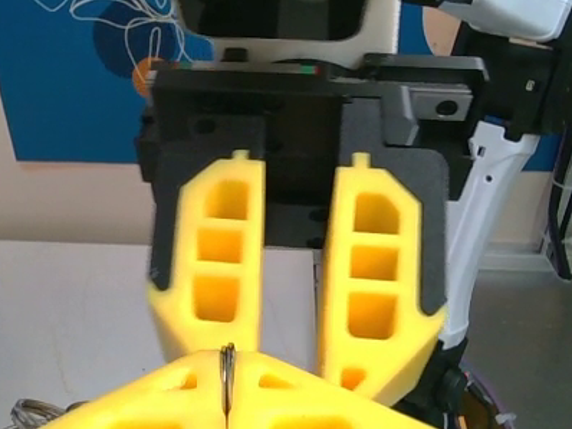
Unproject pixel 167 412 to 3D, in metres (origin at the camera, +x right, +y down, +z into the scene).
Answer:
(-0.015, 0.025, 0.073)

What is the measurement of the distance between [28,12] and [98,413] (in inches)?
29.55

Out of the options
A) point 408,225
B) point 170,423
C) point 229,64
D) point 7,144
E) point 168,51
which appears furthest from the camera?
point 7,144

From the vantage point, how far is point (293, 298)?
2.536ft

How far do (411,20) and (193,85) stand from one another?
606 millimetres

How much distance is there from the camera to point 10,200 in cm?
85.8

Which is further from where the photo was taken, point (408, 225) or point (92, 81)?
point (92, 81)

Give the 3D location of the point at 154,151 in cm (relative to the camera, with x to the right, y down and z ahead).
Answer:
(-4.1, -1.9, 17.2)

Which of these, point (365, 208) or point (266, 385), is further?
point (365, 208)

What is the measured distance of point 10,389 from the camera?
2.084 ft

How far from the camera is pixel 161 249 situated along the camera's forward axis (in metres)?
0.133

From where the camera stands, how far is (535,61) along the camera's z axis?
42.3cm

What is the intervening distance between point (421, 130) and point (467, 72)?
0.068ft

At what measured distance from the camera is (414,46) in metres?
0.713

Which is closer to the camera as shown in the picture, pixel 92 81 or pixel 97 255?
pixel 92 81

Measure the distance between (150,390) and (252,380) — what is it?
0.014m

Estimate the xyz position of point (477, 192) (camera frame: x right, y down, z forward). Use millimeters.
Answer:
(154, -19, 478)

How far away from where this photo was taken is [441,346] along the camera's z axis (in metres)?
0.503

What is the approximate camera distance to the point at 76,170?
2.704 ft

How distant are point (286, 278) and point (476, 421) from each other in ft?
0.965

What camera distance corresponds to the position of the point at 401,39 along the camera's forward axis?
0.708 metres

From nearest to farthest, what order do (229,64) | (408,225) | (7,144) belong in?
(408,225)
(229,64)
(7,144)

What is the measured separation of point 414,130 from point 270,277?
0.669 metres
